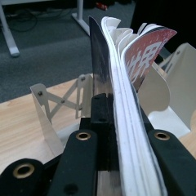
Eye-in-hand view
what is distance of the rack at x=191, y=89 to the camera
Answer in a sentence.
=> The rack at x=191, y=89 has a depth from the camera of 16.2 inches.
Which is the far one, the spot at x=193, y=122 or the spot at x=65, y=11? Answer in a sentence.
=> Looking at the spot at x=193, y=122 and the spot at x=65, y=11, the one further back is the spot at x=65, y=11.
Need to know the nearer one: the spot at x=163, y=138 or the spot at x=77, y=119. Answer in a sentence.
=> For the spot at x=163, y=138 versus the spot at x=77, y=119, closer to the camera is the spot at x=163, y=138.
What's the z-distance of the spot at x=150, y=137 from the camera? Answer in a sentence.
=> Measured from the camera, the spot at x=150, y=137 is 2.9 inches away.
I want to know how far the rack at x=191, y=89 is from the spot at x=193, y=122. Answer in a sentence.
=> Taking depth into account, the rack at x=191, y=89 and the spot at x=193, y=122 are 4.2 inches apart.
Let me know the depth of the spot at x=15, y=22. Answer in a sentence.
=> The estimated depth of the spot at x=15, y=22 from the camera is 68.6 inches.
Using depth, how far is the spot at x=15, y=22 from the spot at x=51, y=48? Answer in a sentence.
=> A straight line from the spot at x=15, y=22 to the spot at x=51, y=48 would be 21.4 inches long.
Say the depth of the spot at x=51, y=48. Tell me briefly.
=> The spot at x=51, y=48 is at a depth of 61.6 inches.
